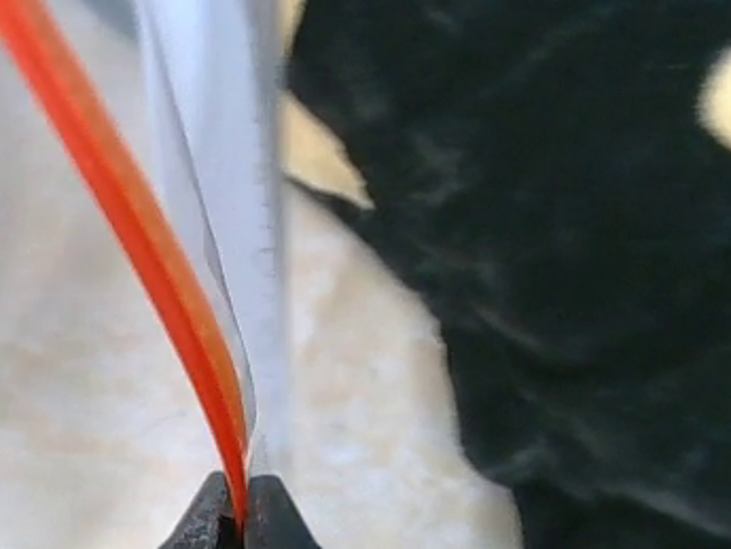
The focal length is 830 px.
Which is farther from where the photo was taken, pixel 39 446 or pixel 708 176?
pixel 39 446

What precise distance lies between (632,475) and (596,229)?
8.8 centimetres

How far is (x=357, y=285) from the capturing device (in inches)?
16.95

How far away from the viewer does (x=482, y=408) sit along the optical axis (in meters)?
0.354

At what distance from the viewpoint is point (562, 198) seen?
29.5 cm

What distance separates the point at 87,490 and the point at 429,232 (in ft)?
0.652

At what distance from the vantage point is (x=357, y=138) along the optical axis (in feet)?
1.198

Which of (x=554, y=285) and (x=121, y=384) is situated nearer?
(x=554, y=285)

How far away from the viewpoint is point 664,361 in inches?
11.08

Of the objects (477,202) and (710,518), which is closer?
(710,518)

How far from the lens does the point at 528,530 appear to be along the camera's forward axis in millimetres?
346

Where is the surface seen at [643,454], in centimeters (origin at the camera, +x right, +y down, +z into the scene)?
(9.5, 6.2, 29.2)

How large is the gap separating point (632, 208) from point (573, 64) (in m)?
0.051

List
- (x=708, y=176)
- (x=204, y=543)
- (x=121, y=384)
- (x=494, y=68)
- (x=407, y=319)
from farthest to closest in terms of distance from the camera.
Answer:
(x=407, y=319), (x=121, y=384), (x=494, y=68), (x=708, y=176), (x=204, y=543)

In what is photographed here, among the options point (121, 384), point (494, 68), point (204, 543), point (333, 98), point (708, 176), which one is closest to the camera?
point (204, 543)

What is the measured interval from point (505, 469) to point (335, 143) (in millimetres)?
161

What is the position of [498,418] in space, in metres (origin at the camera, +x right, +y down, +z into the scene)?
(0.055, 0.060, 0.347)

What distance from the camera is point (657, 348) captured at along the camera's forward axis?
0.283 metres

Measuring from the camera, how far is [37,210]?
0.426 metres

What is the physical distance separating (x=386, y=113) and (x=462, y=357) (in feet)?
0.354

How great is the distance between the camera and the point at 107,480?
14.93 inches

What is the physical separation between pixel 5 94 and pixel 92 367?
165 millimetres

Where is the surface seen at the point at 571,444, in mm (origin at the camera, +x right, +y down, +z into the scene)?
(78, 65, 321)
